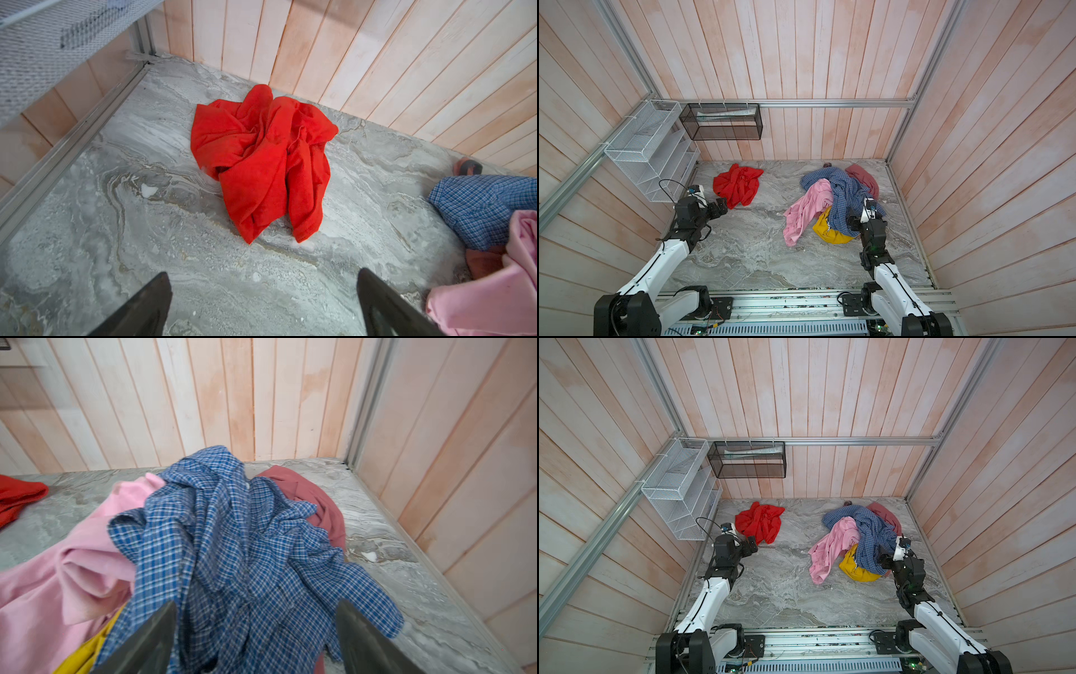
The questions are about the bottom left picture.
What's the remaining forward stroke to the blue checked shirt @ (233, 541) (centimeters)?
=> about 9.7 cm
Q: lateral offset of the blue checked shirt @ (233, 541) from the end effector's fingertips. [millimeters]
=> left by 23 mm
